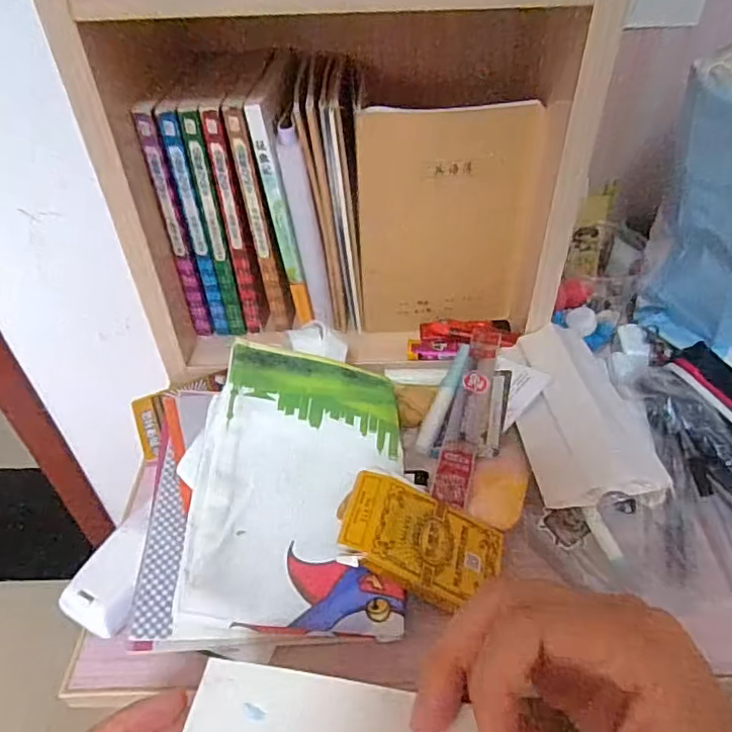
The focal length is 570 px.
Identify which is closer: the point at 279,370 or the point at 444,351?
the point at 279,370

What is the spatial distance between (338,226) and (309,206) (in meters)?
0.028

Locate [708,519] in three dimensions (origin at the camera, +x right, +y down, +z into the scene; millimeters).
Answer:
(237, 106, 393)

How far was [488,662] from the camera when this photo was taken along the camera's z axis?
0.624ft

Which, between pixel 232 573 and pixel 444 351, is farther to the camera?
pixel 444 351

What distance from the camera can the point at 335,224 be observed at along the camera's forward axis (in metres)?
0.467

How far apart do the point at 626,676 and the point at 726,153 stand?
34.7cm

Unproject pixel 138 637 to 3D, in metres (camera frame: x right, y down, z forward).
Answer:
(-0.127, 0.152, 0.323)

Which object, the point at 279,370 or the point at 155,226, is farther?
the point at 155,226

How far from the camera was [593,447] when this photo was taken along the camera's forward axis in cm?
38.1

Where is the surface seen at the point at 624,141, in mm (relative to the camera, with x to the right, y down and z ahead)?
(256, -223, 557)

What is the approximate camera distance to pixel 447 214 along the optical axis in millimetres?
461

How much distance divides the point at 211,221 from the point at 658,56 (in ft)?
1.394

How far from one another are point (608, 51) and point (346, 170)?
0.193 m

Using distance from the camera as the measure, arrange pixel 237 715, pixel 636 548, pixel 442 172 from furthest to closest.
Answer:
pixel 442 172
pixel 636 548
pixel 237 715

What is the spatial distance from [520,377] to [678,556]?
0.533 feet

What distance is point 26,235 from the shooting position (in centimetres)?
63.7

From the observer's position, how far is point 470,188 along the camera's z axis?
44.7cm

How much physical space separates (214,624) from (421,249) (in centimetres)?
31.9

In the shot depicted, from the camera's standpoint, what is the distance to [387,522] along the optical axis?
1.165ft

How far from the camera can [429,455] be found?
0.421 meters

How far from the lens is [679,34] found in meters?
0.495

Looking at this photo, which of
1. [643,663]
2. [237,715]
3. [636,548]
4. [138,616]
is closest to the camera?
[643,663]
